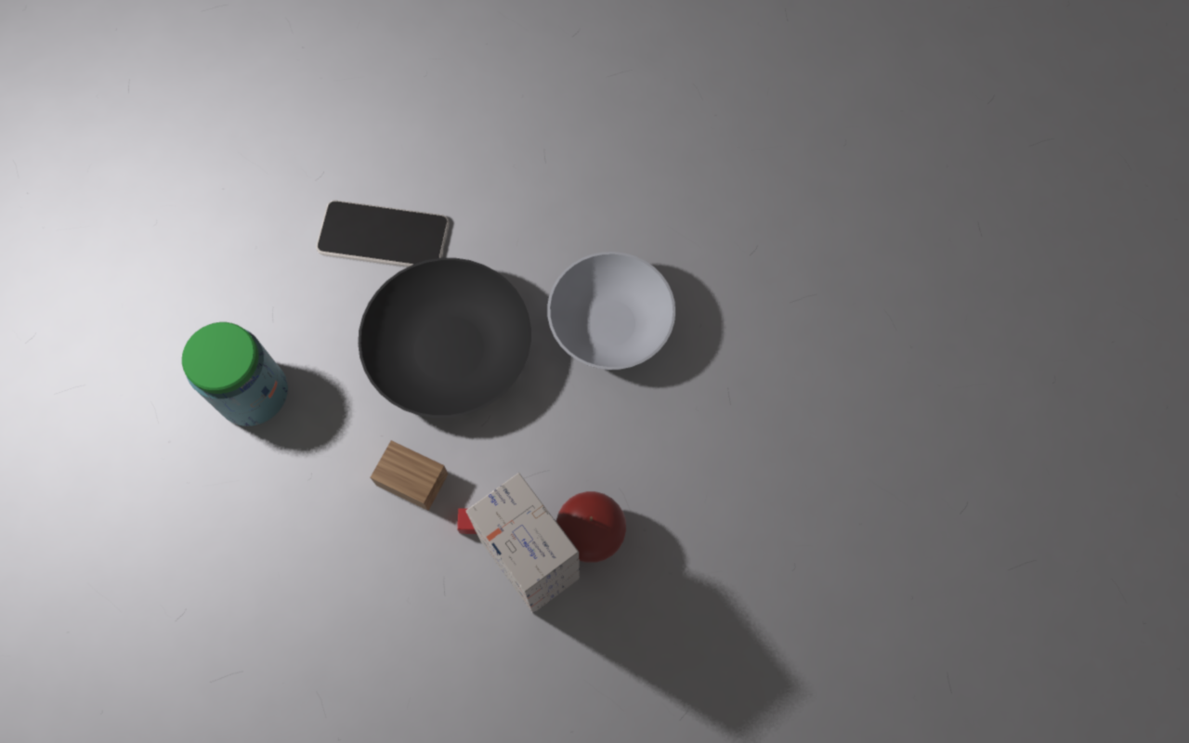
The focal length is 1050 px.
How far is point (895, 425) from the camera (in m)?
1.176
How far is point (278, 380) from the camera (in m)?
1.141
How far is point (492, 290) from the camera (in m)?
1.202
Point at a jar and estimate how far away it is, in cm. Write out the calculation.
Pixel: (234, 373)
Edge pixels: (194, 332), (275, 413)
Apparent size = √((275 - 194)² + (413 - 332)²) = 115 px
Actual size ≈ 12.7 cm
Distance = focal length · actual size / apparent size = 1050 · 12.7 / 115 = 116.0 cm
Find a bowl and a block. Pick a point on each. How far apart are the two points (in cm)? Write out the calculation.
Bowl: pixel (444, 337), depth ≈ 120.3 cm
Block: pixel (409, 475), depth ≈ 111.4 cm
Difference across the image ≈ 15.1 cm
Depth difference = 120.3 - 111.4 = 8.9 cm
Total distance = √(difference across the image² + depth difference²) = √(15.1² + 8.9²) = 17.5 cm
